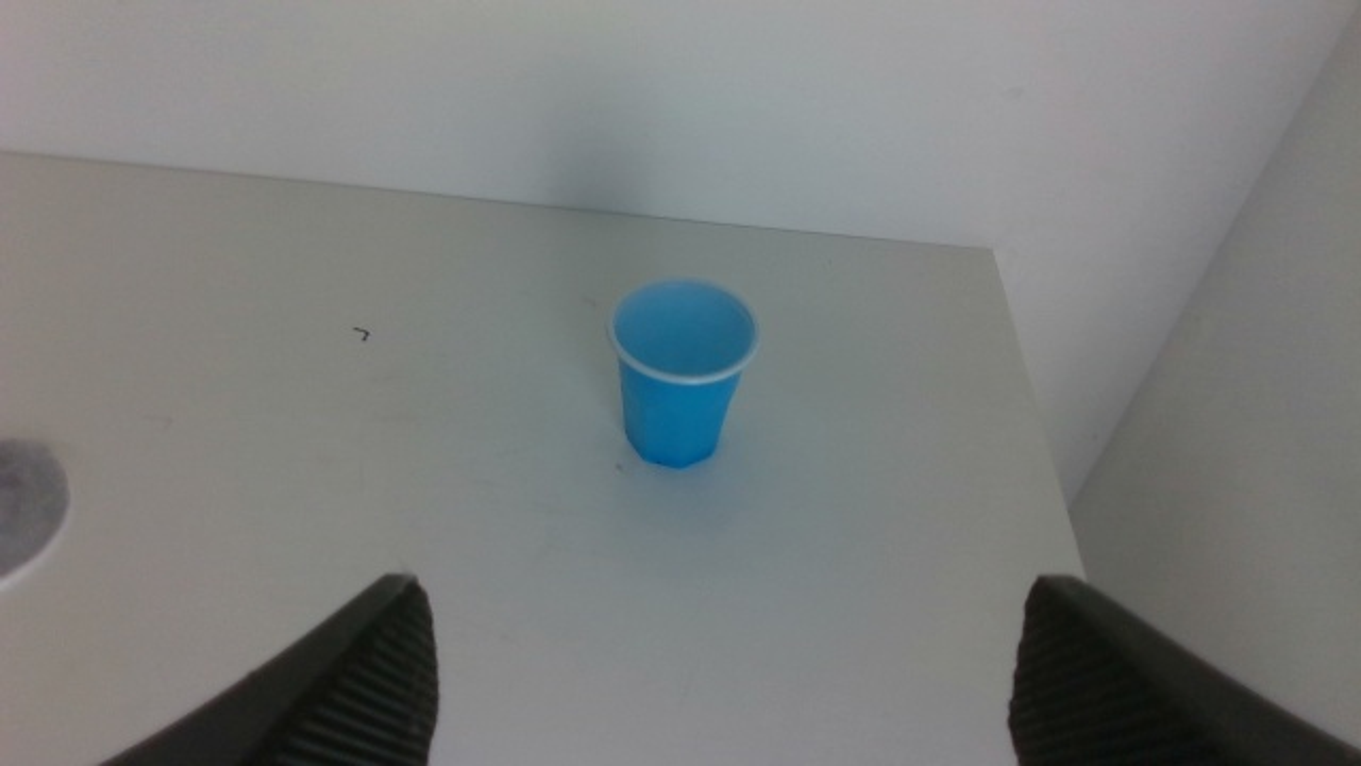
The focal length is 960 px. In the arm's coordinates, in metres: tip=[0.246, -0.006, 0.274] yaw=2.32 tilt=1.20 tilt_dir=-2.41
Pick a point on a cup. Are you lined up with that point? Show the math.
Cup: at (683, 326)
Where the gripper would land if lowered vertically: below the picture
Error right in the picture: about 0.003 m
Error up in the picture: about 0.302 m
Picture right, in the arm's axes = (cos(yaw), sin(yaw)) = (cos(2.32), sin(2.32)) = (-0.681, 0.732)
Picture up, in the arm's axes = (-sin(yaw), cos(yaw)) = (-0.732, -0.681)
Move = error right * picture right + error up * picture up = 0.003 * (-0.681, 0.732) + 0.302 * (-0.732, -0.681) = (-0.223, -0.203) m
Goal = tip + move = (0.246, -0.006) + (-0.223, -0.203) = (0.023, -0.209) m
Length of the move = sqrt((-0.223)^2 + (-0.203)^2) = 0.302 m
Lined up (within 0.02 m)? 0.302 >= 0.02, so no
